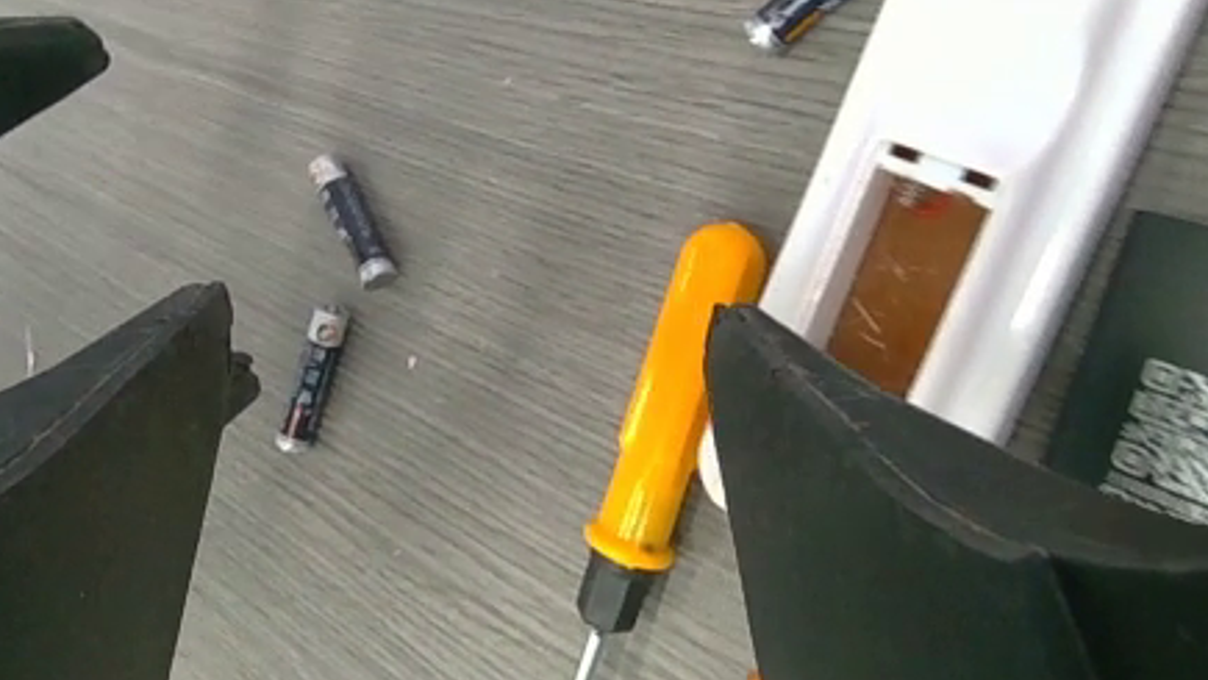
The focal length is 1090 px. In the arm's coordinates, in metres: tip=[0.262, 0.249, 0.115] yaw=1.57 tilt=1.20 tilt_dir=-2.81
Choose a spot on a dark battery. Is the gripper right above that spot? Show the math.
Dark battery: pixel (329, 328)
Going straight down, the gripper lands at: (782, 354)
Error right in the image ≈ -0.127 m
Error up in the image ≈ 0.011 m
Image right, in the arm's axes = (cos(yaw), sin(yaw)) = (cos(1.57), sin(1.57)) = (0.001, 1.000)
Image up, in the arm's axes = (-sin(yaw), cos(yaw)) = (-1.000, 0.001)
Move = error right × image right + error up × image up = -0.127 × (0.001, 1.000) + 0.011 × (-1.000, 0.001) = (-0.011, -0.127) m
Goal = tip + move = (0.262, 0.249) + (-0.011, -0.127) = (0.251, 0.122) m
Distance to move = √((-0.011)² + (-0.127)²) = 0.127 m
Lined up (within 0.02 m)? 0.127 ≥ 0.02, so no
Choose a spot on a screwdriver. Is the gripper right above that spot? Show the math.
Screwdriver: pixel (723, 262)
Going straight down, the gripper lands at: (782, 354)
Error right in the image ≈ -0.006 m
Error up in the image ≈ 0.018 m
Image right, in the arm's axes = (cos(yaw), sin(yaw)) = (cos(1.57), sin(1.57)) = (0.001, 1.000)
Image up, in the arm's axes = (-sin(yaw), cos(yaw)) = (-1.000, 0.001)
Move = error right × image right + error up × image up = -0.006 × (0.001, 1.000) + 0.018 × (-1.000, 0.001) = (-0.018, -0.006) m
Goal = tip + move = (0.262, 0.249) + (-0.018, -0.006) = (0.244, 0.243) m
Distance to move = √((-0.018)² + (-0.006)²) = 0.019 m
Lined up (within 0.02 m)? 0.019 < 0.02, so yes
